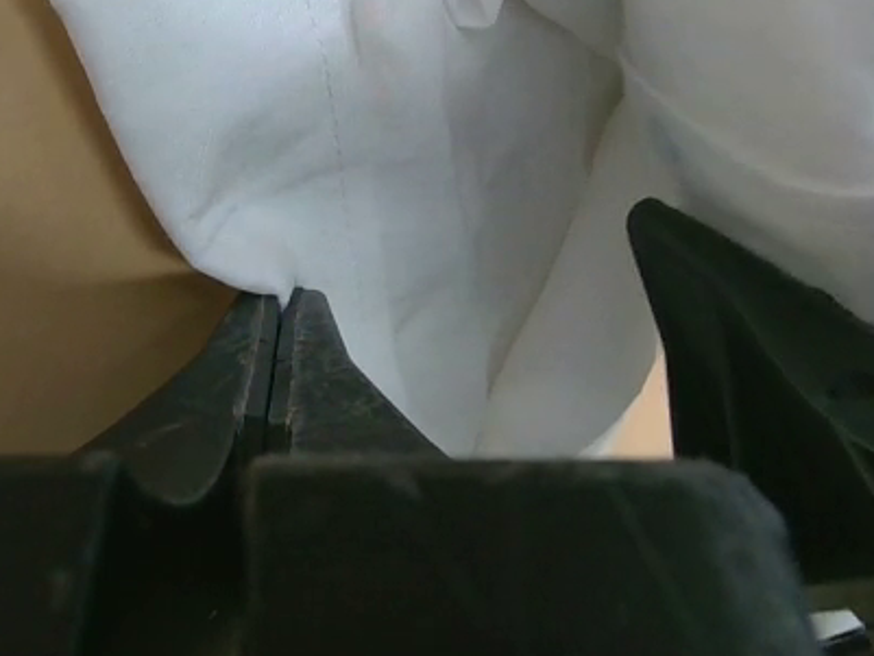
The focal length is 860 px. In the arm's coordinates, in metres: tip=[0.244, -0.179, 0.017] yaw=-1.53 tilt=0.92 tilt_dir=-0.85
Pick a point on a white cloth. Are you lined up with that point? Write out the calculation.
White cloth: at (343, 14)
Where the gripper would land if lowered straight down: (284, 303)
Offset right in the picture ~ 0.007 m
Offset up in the picture ~ 0.050 m
Picture right, in the arm's axes = (cos(yaw), sin(yaw)) = (cos(-1.53), sin(-1.53)) = (0.041, -0.999)
Picture up, in the arm's axes = (-sin(yaw), cos(yaw)) = (0.999, 0.041)
Move = offset right * picture right + offset up * picture up = 0.007 * (0.041, -0.999) + 0.050 * (0.999, 0.041) = (0.050, -0.005) m
New position = tip + move = (0.244, -0.179) + (0.050, -0.005) = (0.294, -0.184) m
Length of the move = sqrt(0.050**2 + (-0.005)**2) = 0.050 m
Lined up (within 0.02 m)? 0.050 >= 0.02, so no
